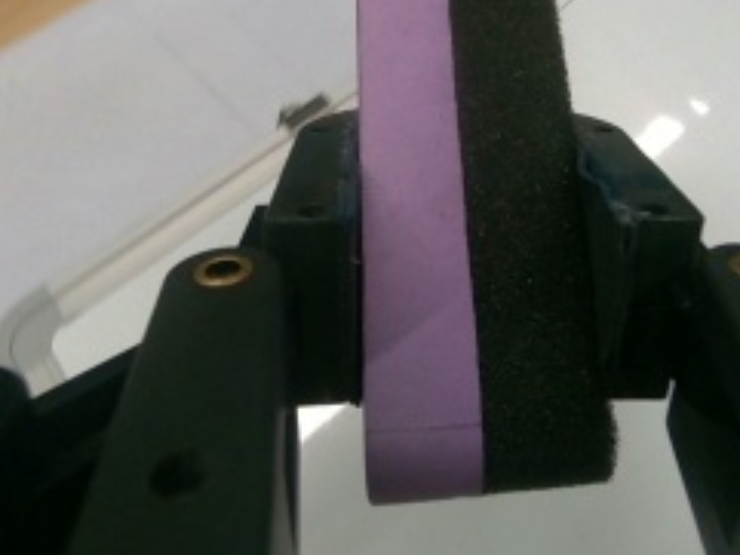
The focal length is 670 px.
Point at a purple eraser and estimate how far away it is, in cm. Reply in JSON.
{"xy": [422, 412], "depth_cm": 8.5}
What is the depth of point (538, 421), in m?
0.084
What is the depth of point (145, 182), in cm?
24.8
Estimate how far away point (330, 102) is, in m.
0.244
